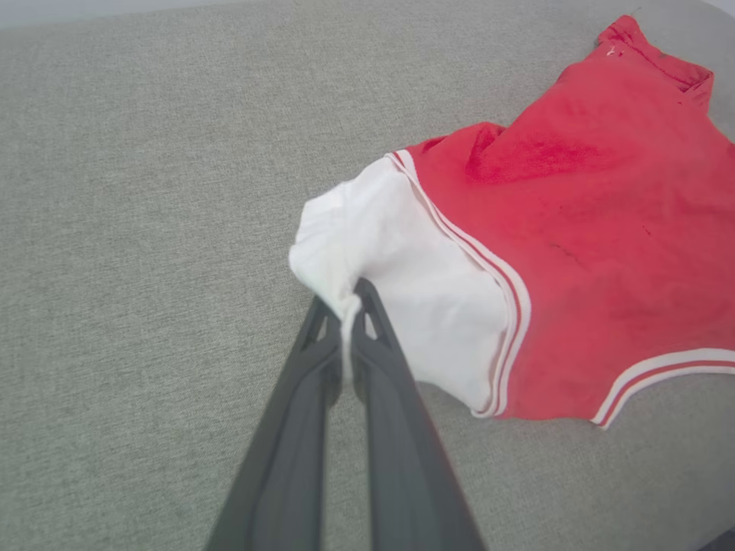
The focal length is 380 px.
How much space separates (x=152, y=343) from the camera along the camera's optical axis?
18.7 cm

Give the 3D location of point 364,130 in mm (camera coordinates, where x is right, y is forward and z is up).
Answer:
(-3, 261, 103)

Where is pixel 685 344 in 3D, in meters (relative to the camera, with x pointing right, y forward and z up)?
(0.203, 0.234, -0.044)

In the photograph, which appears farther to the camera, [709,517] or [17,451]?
[709,517]

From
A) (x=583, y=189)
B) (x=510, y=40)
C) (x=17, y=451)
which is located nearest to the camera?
(x=17, y=451)

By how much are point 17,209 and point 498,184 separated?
0.29 metres

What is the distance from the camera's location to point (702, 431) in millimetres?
223

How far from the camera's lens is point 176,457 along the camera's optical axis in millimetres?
171

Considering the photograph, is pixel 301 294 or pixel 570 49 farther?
pixel 570 49

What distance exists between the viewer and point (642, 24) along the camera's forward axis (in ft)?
1.31

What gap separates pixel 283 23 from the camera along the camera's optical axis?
0.32 meters

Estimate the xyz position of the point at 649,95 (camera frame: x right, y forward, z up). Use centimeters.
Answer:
(21.2, 27.1, 13.6)

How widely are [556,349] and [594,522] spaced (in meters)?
0.09

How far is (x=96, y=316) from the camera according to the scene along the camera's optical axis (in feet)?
0.62

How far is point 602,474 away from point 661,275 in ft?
0.42

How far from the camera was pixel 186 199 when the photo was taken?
221mm

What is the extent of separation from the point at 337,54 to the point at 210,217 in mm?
180

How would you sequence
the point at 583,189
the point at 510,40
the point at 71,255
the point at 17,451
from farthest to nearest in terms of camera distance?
1. the point at 510,40
2. the point at 583,189
3. the point at 71,255
4. the point at 17,451

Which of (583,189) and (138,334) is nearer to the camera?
(138,334)

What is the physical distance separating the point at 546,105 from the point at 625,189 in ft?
0.26

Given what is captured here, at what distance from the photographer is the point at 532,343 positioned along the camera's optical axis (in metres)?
0.21

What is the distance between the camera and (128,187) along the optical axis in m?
0.22

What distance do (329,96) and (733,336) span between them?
12.71 inches
